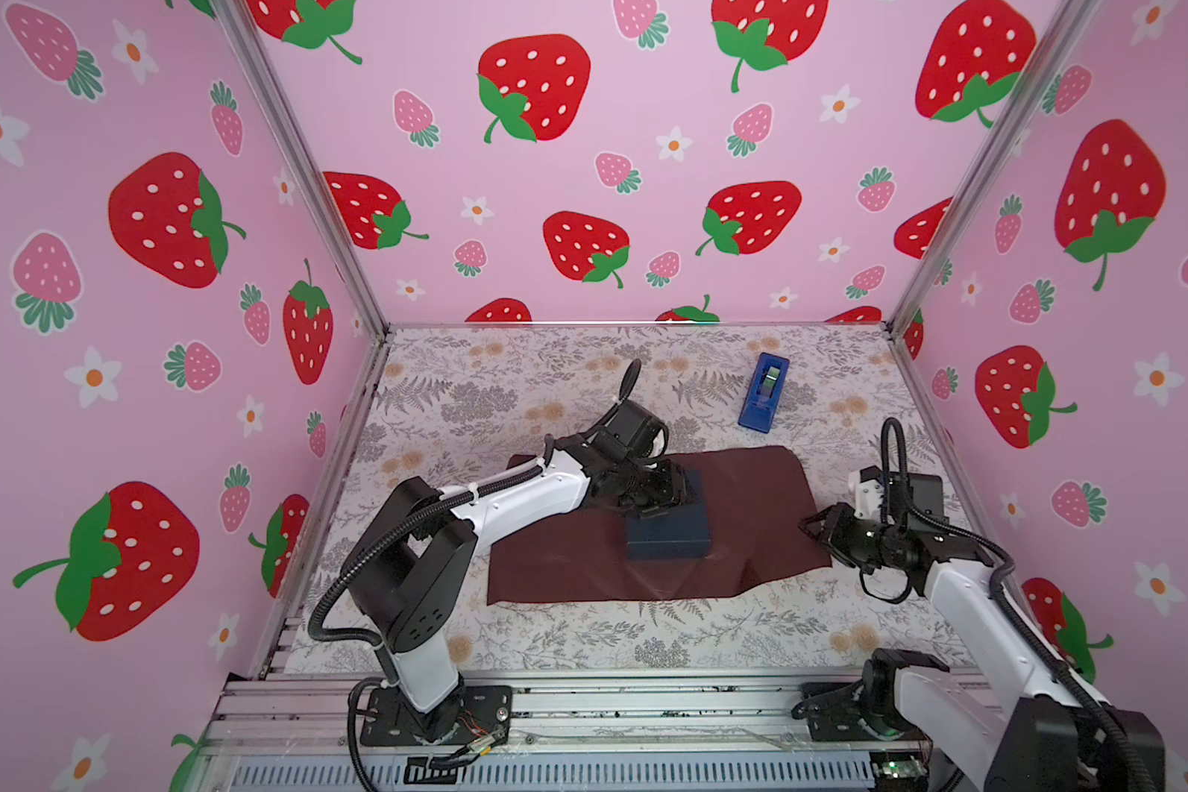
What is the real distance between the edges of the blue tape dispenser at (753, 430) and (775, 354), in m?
0.17
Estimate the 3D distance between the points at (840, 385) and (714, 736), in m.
0.70
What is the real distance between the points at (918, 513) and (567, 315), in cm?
82.6
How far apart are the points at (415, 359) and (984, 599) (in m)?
1.06
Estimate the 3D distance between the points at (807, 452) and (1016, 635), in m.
0.55
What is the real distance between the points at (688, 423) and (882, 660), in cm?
50.7
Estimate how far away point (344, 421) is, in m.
1.13
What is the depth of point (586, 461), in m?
0.64
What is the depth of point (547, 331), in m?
1.23
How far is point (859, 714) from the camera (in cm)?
74.3
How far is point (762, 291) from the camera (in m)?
1.22
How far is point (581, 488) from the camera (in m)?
0.62
